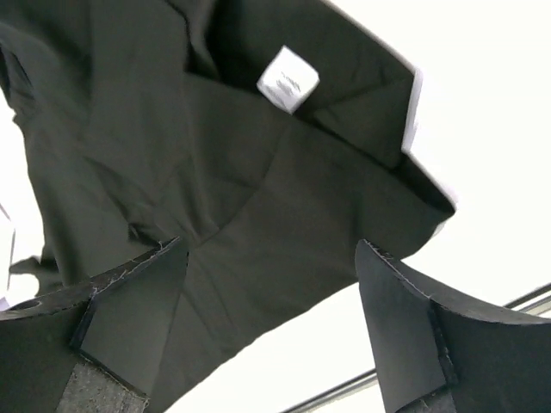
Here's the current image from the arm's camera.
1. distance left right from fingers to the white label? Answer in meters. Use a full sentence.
The side offset from the fingertips to the white label works out to 0.009 m to the right.
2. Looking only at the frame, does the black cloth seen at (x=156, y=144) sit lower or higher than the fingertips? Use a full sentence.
The black cloth seen at (x=156, y=144) is higher in the frame.
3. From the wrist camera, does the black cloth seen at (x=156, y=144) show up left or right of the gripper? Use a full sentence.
The side of the gripper that the black cloth is on is the left.
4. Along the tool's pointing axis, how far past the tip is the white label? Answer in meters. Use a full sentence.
Only counting the approach direction, the white label is forward of the fingertip plane by 0.131 m.
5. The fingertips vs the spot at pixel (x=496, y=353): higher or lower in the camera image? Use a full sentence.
The fingertips are higher in the camera image.
